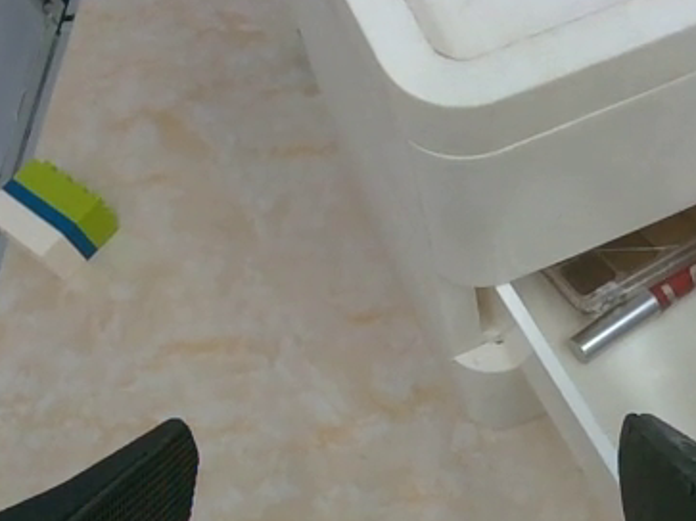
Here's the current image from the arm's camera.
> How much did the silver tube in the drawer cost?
I can't tell its price from a photo.
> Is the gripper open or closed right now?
It's open.
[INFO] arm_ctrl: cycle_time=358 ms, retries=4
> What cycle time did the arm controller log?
The logged cycle time was 358 ms.
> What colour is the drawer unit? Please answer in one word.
White
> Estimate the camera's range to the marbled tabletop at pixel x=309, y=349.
473 millimetres
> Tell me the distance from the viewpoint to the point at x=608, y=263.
347 millimetres
